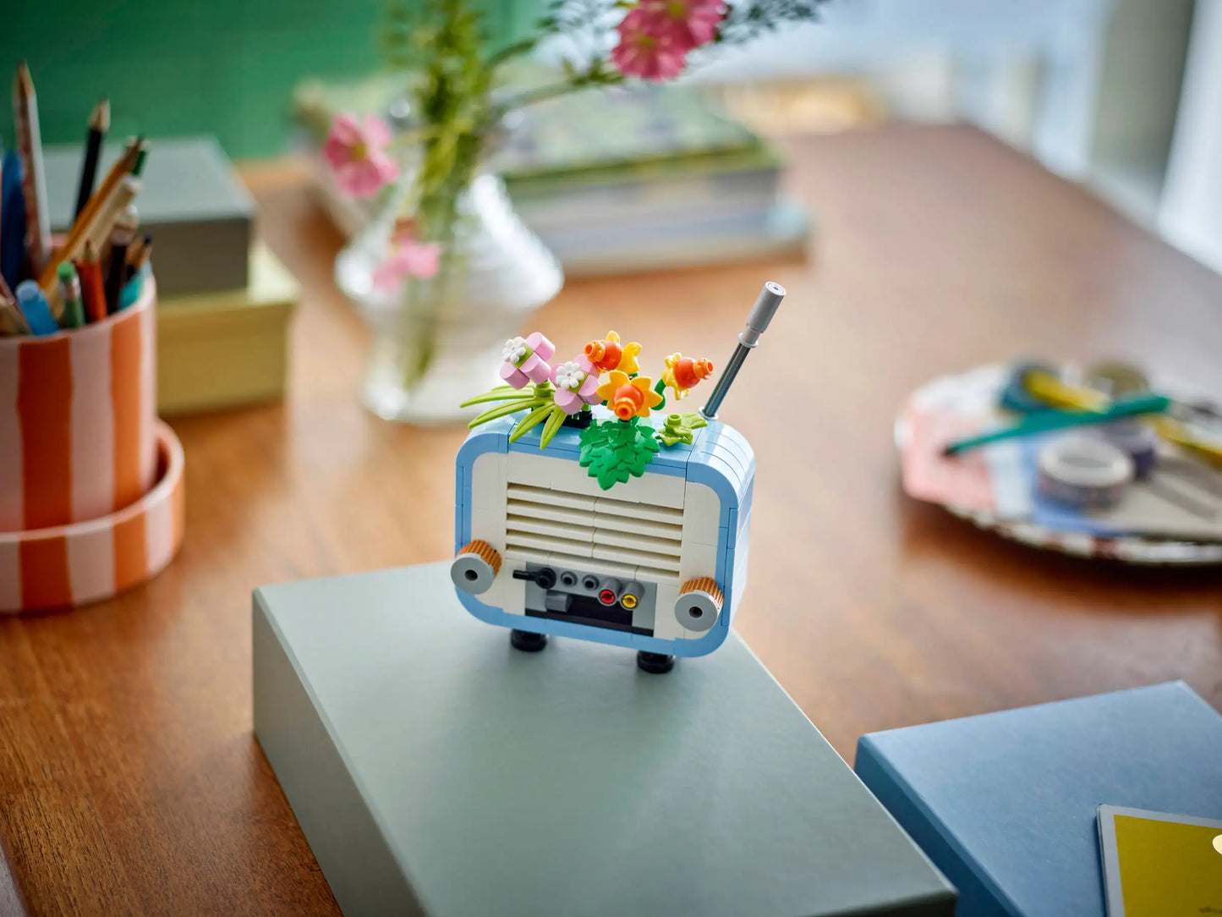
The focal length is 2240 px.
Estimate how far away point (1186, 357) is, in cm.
121.3
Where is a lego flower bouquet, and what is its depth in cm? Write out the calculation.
Pixel: (594, 387)
Opposite edges: (467, 400), (704, 420)
Apparent size = √((704 − 467)² + (420 − 400)²) = 238 px
True size ≈ 8.5 cm
Depth = focal length × true size ÷ apparent size = 2240 × 8.5 ÷ 238 = 80.0 cm
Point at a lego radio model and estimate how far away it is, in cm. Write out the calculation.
Pixel: (609, 511)
Opposite edges: (510, 625), (781, 291)
Apparent size = √((781 − 510)² + (625 − 291)²) = 430 px
True size ≈ 15.6 cm
Depth = focal length × true size ÷ apparent size = 2240 × 15.6 ÷ 430 = 81.3 cm
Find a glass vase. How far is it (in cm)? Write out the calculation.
Pixel: (447, 304)
Opposite edges: (379, 414), (508, 200)
Apparent size = √((508 − 379)² + (414 − 200)²) = 250 px
True size ≈ 12.3 cm
Depth = focal length × true size ÷ apparent size = 2240 × 12.3 ÷ 250 = 110.2 cm
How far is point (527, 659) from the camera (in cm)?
84.6
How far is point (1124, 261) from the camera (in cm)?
133.4
